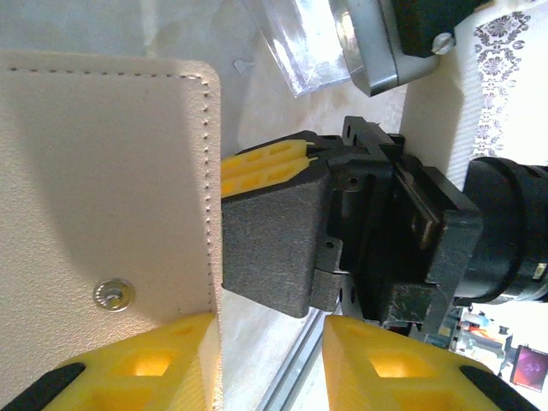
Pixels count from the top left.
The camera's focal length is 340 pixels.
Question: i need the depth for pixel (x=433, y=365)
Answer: About 6.5 cm.

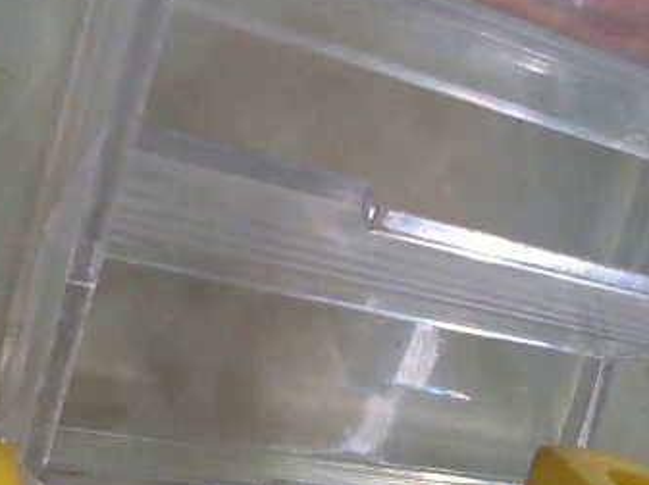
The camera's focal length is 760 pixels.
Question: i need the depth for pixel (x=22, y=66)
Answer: About 10.3 cm.

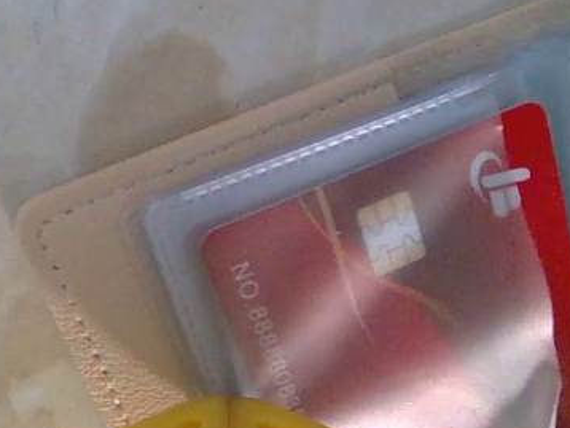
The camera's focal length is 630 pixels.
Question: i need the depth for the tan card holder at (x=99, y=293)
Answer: About 9.2 cm.

